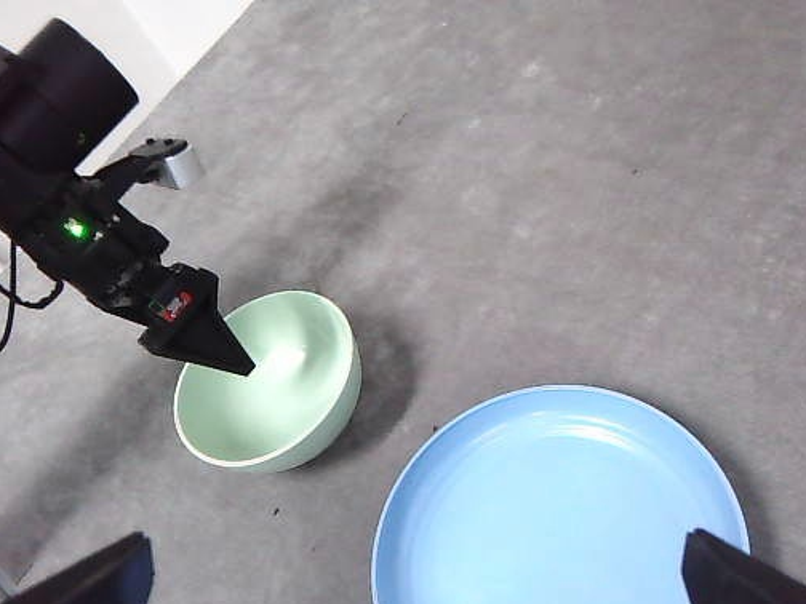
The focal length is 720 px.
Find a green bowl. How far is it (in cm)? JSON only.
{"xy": [271, 419], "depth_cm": 52.0}
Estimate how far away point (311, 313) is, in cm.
51.9
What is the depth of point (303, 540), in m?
0.465
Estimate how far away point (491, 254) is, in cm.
53.4
